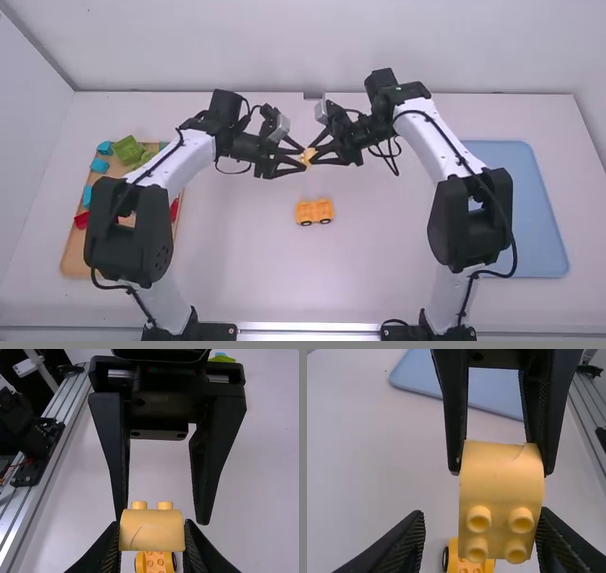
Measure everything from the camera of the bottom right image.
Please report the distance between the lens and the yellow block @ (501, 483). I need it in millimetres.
About 81 mm

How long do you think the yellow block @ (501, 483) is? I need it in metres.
About 0.050 m

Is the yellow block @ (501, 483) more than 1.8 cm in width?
Yes

